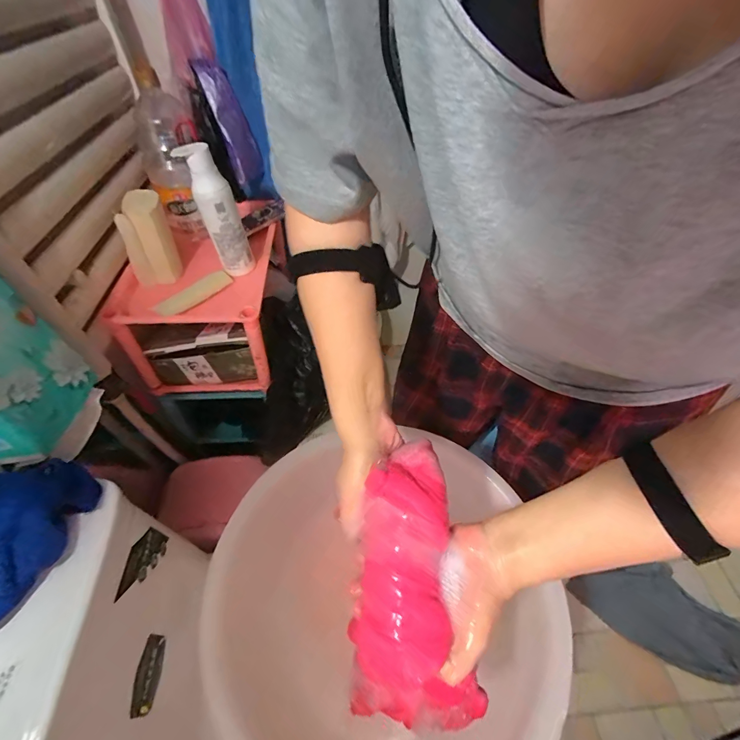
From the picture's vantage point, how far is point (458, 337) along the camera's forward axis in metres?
0.485

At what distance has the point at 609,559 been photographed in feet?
0.890

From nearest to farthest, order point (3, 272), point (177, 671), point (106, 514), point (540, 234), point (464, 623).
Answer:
point (540, 234), point (464, 623), point (106, 514), point (3, 272), point (177, 671)

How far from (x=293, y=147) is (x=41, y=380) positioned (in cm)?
40.9

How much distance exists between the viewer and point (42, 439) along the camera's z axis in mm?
422

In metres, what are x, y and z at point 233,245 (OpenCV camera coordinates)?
(-0.257, -0.233, 0.681)

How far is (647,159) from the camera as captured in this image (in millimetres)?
148

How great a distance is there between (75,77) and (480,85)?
807 mm

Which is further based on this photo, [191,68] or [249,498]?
[191,68]

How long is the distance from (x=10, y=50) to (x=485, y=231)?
2.429 feet

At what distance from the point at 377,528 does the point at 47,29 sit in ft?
2.902

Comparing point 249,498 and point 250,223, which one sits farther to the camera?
point 250,223

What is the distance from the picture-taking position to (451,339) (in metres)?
0.498

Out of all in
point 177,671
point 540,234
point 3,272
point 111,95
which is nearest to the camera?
point 540,234

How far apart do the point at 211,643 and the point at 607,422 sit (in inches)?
21.66

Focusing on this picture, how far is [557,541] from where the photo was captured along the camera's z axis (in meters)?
0.285

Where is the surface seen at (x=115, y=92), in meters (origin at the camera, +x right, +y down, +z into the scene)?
(-0.498, -0.544, 0.711)

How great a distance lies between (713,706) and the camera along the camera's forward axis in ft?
2.861

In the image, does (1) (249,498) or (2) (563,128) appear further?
(1) (249,498)

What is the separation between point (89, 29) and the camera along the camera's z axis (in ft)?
2.162

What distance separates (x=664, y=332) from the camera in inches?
7.71

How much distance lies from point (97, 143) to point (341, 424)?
0.725 meters

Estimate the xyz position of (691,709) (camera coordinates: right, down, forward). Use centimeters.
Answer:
(77.3, 81.5, 87.0)
